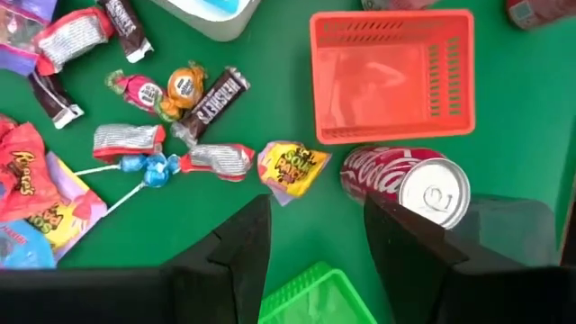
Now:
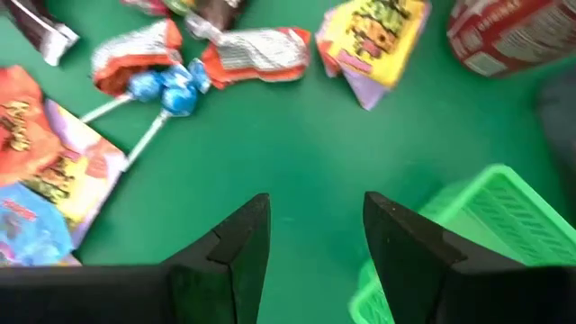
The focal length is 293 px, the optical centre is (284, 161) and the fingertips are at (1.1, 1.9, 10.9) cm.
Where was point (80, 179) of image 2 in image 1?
[67, 217]
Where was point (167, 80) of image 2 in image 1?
[150, 165]
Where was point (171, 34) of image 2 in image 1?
[158, 134]
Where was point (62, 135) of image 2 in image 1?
[58, 184]
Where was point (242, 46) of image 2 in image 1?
[207, 156]
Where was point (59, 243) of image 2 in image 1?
[43, 262]
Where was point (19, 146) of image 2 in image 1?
[24, 190]
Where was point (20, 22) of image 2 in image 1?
[39, 96]
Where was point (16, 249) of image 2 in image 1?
[5, 264]
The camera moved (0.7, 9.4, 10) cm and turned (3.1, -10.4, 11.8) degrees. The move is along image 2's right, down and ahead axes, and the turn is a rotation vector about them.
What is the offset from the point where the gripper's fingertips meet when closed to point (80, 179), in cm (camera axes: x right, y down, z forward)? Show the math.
Same point in image 1: (67, 217)
Lens distortion: small
Without the rotation = (67, 217) rotated by (-3.1, 10.4, -11.8) degrees = (153, 261)
Parallax in y = 261 − 179 = 82 px
Pixels from centre = 261 − 161 = 100 px
Depth = (focal length × move down − pixels from centre × move ahead) / parallax = (293 × 9.4 − 100 × 10) / 82 = (2754.2 − 1000) / 82 = 1754.2 / 82 = 21.4 cm
Right of the camera ≈ -15.1 cm
Down from the camera ≈ 1.3 cm
From the fingertips = (right, down, depth) − fingertips = (-15.1, 1.3, 21.4) − (1.1, 1.9, 10.9) = (-16.2, -0.6, 10.5) cm
Would the fingertips close on that exact spot? no
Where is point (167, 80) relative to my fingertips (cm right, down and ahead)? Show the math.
Same point in image 1: (150, 165)
Lens distortion: small
Without the rotation = (150, 165) rotated by (-3.1, 10.4, -11.8) degrees = (214, 201)
Parallax in y = 201 − 80 = 121 px
Pixels from centre = 201 − 161 = 40 px
Depth = (focal length × move down − pixels from centre × move ahead) / parallax = (293 × 9.4 − 40 × 10) / 121 = (2754.2 − 400) / 121 = 2354.2 / 121 = 19.5 cm
Right of the camera = (x − centre x) × depth / focal length = (167 − 284) × 19.5 / 293 = -7.8 cm
Down from the camera = (y − centre y) × depth / focal length = (80 − 161) × 19.5 / 293 = -5.4 cm
From the fingertips = (right, down, depth) − fingertips = (-7.8, -5.4, 19.5) − (1.1, 1.9, 10.9) = (-8.9, -7.3, 8.6) cm
Would the fingertips close on that exact spot? no
